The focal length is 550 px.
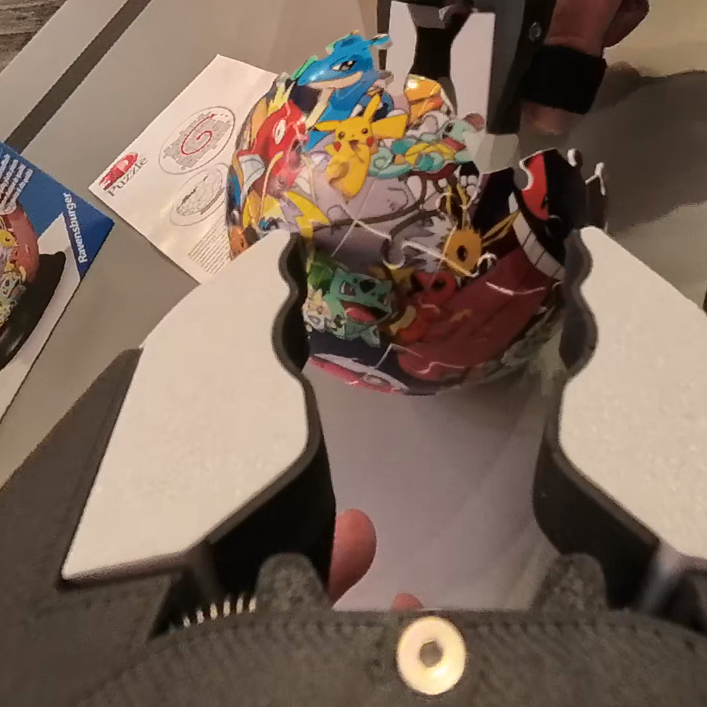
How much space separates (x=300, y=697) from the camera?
5.2 cm

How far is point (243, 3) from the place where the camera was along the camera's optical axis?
1.527 ft

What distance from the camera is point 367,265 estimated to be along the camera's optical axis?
13.2 centimetres

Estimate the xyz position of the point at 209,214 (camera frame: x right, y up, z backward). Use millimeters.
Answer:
(-85, 91, -355)

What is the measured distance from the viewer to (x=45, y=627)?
6.5cm

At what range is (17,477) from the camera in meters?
0.079

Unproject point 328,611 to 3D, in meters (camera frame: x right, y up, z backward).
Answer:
(-0.001, -0.024, -0.057)

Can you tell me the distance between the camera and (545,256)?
0.132 metres

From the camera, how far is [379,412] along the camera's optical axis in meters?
0.243

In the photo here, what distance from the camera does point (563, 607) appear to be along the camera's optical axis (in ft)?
0.187

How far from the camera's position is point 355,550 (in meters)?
0.206
